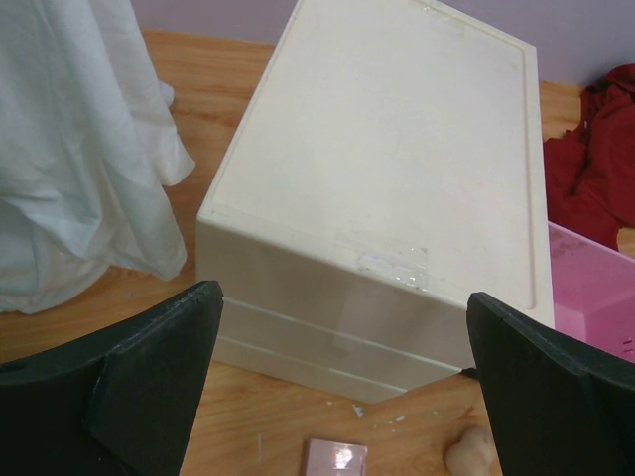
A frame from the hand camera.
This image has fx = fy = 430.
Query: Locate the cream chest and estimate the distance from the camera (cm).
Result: <384, 149>, 22.3 cm
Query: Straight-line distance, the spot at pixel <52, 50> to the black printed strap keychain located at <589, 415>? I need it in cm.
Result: No black printed strap keychain in view
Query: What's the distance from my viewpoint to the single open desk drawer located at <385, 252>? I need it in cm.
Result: Not in this picture
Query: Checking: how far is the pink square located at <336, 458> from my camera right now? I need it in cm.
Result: ~35.9 cm
